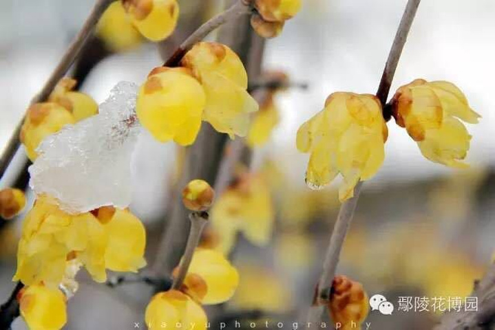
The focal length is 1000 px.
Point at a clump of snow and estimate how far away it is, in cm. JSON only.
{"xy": [91, 156], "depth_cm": 21.1}
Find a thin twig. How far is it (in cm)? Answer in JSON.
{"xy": [191, 245], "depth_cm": 20.1}
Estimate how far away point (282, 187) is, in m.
0.274
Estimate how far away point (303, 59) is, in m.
0.257
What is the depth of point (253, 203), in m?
0.264
